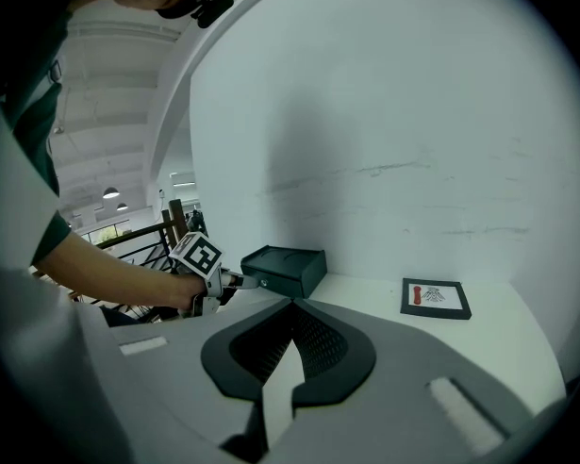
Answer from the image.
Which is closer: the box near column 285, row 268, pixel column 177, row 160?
The box near column 285, row 268.
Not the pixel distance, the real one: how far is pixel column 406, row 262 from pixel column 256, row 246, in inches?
21.0 in.
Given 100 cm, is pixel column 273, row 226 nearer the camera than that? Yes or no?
Yes.
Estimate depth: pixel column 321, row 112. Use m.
0.300 m.
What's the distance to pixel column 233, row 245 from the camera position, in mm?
720 mm.
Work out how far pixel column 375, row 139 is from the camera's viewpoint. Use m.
0.254 m.
